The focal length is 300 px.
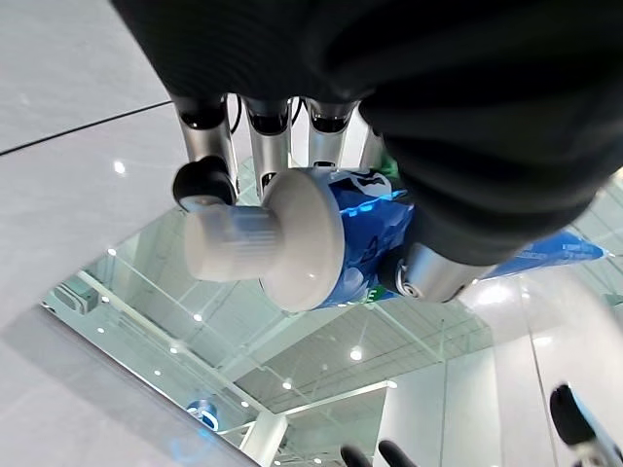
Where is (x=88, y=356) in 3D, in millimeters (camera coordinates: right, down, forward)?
(-263, 121, 348)

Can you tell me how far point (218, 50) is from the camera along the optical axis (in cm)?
6.1

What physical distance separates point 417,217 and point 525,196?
35mm

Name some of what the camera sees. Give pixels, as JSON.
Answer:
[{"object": "white cap", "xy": [264, 248]}]

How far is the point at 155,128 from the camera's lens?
22.37 inches

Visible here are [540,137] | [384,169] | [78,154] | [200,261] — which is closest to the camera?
[540,137]

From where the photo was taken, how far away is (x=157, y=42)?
0.207ft

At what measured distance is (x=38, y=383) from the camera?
0.310m

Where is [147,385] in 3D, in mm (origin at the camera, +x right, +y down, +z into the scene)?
(-215, 170, 384)

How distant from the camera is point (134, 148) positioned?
0.521 metres

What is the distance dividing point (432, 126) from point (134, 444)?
1.394 ft

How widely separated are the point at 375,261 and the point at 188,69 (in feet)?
0.260

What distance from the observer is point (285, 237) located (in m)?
0.104

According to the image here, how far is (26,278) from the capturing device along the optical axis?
0.354 m

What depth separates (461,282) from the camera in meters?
0.098

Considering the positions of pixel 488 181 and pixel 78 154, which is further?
pixel 78 154

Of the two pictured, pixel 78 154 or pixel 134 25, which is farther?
pixel 78 154
